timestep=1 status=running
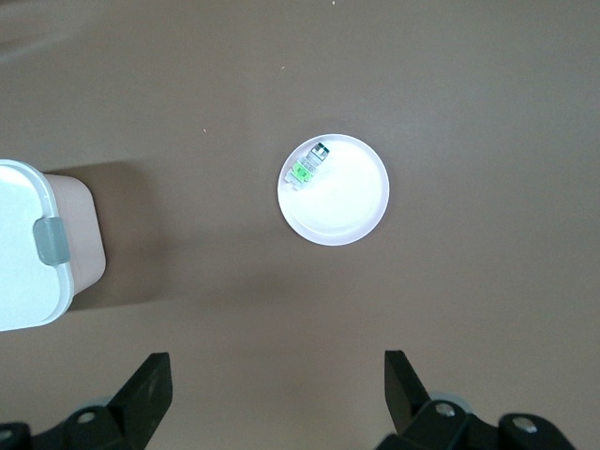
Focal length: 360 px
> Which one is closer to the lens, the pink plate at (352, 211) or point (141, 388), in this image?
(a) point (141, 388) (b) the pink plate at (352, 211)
a
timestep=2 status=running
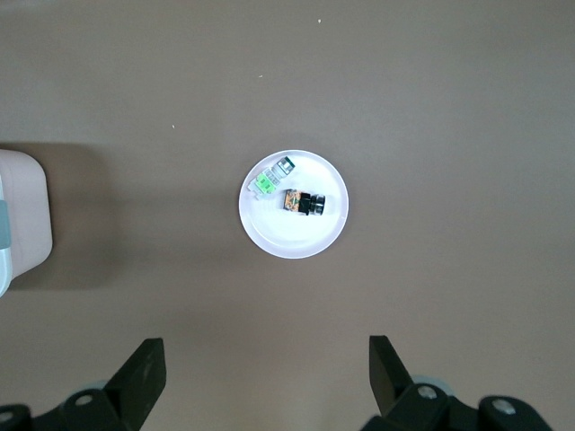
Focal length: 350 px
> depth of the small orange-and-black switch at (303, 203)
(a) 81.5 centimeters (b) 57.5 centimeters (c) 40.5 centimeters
b
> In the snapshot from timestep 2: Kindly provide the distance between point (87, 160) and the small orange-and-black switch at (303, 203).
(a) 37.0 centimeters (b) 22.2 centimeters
a
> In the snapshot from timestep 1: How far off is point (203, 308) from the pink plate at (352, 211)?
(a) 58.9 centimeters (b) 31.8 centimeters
b
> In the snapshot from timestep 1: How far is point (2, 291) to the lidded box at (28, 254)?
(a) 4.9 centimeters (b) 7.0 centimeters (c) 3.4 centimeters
b
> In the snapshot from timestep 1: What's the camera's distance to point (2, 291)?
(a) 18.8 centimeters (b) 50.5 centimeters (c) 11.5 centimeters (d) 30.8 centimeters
b
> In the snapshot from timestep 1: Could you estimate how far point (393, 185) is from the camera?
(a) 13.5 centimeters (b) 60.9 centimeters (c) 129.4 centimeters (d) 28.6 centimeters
b
